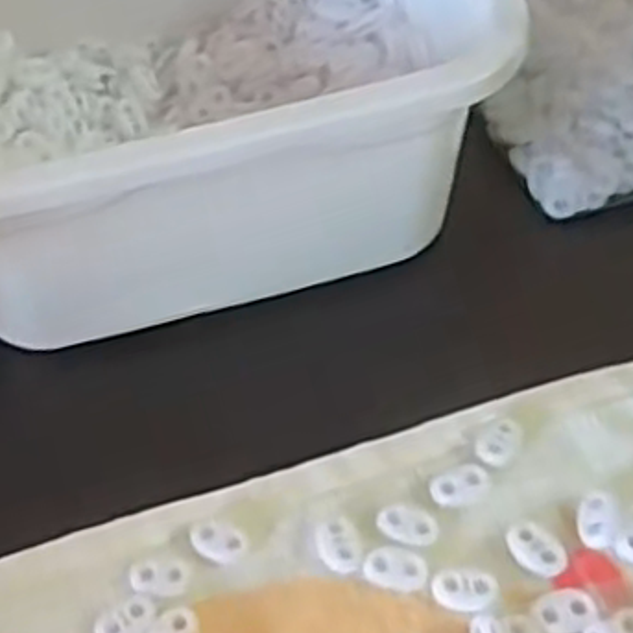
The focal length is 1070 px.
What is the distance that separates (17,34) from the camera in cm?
49.4

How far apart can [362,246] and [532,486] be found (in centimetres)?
12.5

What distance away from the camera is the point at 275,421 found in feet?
1.801

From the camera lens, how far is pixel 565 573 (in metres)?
0.395

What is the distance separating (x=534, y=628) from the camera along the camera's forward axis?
37.5cm

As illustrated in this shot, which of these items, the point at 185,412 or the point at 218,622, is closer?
the point at 218,622

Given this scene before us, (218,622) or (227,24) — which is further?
(227,24)

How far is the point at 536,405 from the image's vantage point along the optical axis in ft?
1.421

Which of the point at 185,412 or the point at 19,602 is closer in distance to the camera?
the point at 19,602

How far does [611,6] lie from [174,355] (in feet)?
0.884

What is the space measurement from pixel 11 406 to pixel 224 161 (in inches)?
6.90

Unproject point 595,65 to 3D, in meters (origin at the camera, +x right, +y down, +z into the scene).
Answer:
(0.130, -0.118, 0.510)

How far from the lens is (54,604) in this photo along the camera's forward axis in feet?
1.257

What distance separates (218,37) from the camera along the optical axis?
51.8cm

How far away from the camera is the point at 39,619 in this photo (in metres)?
0.381

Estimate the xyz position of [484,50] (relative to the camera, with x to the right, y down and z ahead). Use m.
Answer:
(0.061, -0.097, 0.393)

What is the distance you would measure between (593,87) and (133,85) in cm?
21.8

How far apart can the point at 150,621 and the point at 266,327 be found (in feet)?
0.641

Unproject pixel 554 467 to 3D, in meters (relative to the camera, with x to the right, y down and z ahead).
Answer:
(0.088, 0.056, 0.414)

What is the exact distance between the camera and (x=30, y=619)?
1.249ft

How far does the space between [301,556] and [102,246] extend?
144mm
